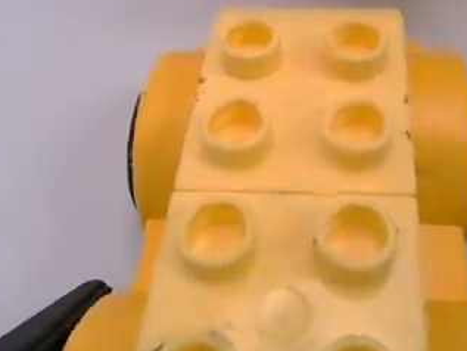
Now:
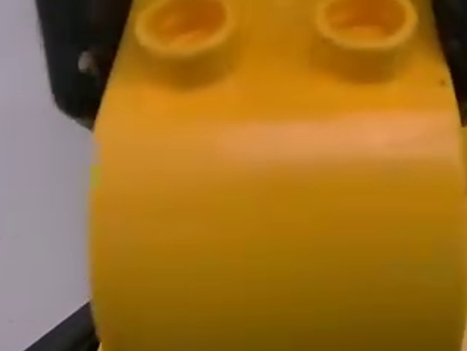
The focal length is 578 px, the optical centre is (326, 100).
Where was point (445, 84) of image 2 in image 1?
moved
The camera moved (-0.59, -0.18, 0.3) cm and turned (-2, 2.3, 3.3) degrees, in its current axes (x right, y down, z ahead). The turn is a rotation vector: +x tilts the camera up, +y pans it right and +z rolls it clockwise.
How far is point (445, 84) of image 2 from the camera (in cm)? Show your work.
In image 1: it moved, so can't triangulate
Depth by eye ≈ 5.4 cm
